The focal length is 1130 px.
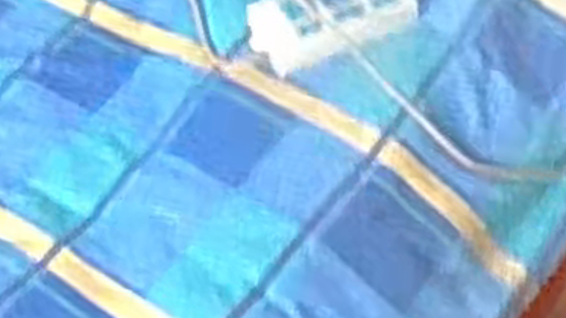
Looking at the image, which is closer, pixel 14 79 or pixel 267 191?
pixel 267 191

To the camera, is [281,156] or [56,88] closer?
[281,156]

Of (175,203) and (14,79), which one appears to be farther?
(14,79)

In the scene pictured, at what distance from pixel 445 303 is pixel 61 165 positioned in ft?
1.225

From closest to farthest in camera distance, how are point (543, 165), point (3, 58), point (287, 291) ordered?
point (287, 291), point (543, 165), point (3, 58)

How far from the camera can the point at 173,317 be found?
94.4 cm

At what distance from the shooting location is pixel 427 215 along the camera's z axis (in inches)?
38.91

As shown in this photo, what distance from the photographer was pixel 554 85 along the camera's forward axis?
105.0cm

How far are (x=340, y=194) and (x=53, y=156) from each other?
0.279 m

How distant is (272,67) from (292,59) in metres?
0.022

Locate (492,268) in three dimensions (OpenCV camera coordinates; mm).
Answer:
(184, 96, 997)

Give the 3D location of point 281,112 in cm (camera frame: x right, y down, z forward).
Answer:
(-0.1, -4.3, 104.8)

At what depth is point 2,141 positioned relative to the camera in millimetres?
1091

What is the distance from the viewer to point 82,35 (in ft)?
3.806

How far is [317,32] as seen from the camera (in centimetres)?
106.0

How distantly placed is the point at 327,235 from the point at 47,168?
0.920 feet

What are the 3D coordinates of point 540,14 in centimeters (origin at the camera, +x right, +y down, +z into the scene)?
(24.6, -13.8, 107.4)

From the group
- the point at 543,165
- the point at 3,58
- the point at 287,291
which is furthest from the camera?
the point at 3,58

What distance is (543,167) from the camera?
40.91 inches

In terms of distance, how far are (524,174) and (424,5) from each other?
192mm

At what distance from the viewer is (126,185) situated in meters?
1.032

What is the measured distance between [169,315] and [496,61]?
1.255 feet

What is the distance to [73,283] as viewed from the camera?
3.250ft
